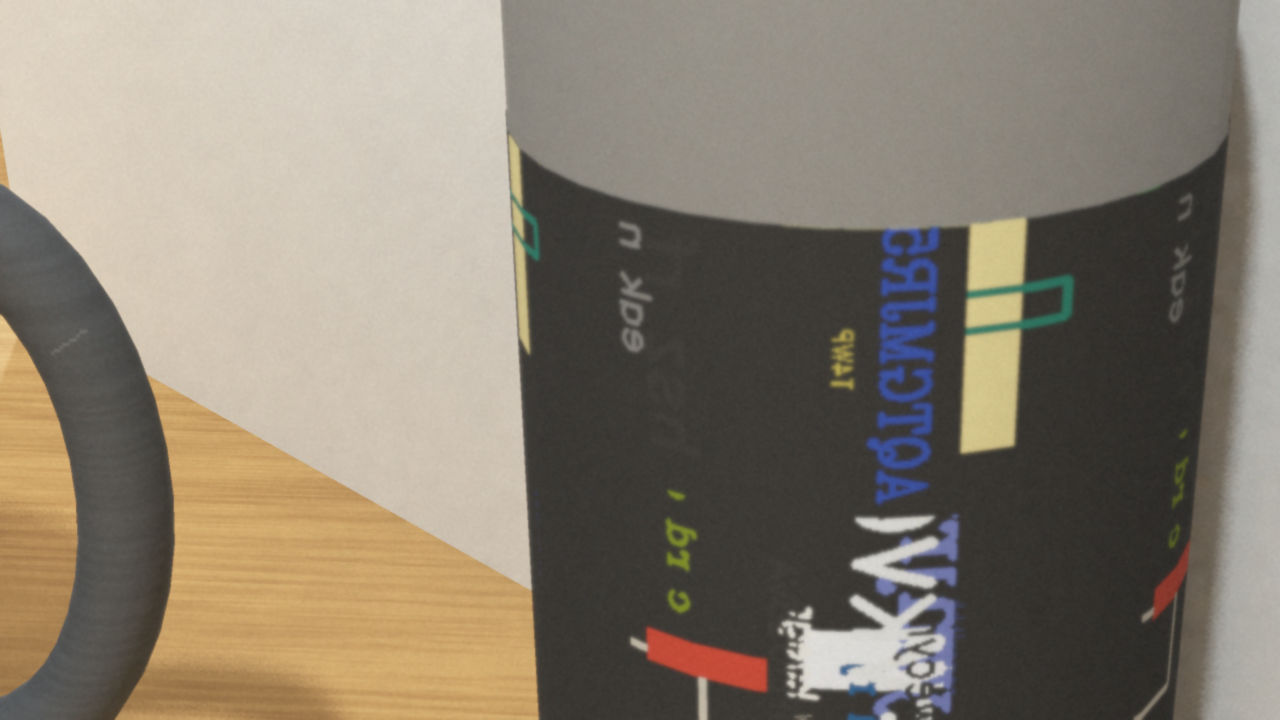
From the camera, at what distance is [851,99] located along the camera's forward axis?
0.152 m

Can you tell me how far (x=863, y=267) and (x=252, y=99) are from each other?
0.618 ft

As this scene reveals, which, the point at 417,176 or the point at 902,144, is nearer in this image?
the point at 902,144

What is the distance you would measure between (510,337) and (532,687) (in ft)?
0.161

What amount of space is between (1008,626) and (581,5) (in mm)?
62

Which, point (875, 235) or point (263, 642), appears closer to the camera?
point (875, 235)

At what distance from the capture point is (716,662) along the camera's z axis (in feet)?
0.574

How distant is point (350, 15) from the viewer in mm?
298

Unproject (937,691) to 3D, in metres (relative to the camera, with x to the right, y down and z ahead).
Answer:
(0.025, 0.028, 0.172)

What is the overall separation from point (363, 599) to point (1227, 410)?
14.6cm

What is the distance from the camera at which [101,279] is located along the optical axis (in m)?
0.385

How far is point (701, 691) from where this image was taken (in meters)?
0.177

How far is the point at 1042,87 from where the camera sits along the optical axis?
15.3 cm

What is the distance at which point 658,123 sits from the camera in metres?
0.158

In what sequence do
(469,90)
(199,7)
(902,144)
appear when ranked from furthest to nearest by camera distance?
(199,7)
(469,90)
(902,144)

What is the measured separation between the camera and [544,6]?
0.537 feet

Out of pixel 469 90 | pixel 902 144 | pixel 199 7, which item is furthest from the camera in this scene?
pixel 199 7

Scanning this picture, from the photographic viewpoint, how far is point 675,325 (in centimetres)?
16.4

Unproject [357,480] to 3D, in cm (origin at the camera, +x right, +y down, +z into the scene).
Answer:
(-4.6, 2.0, 33.6)

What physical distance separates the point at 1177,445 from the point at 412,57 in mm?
145

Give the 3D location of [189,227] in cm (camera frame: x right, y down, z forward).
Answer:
(-7.7, -2.3, 35.3)

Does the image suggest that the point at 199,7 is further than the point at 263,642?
Yes

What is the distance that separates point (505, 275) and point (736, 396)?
128 millimetres
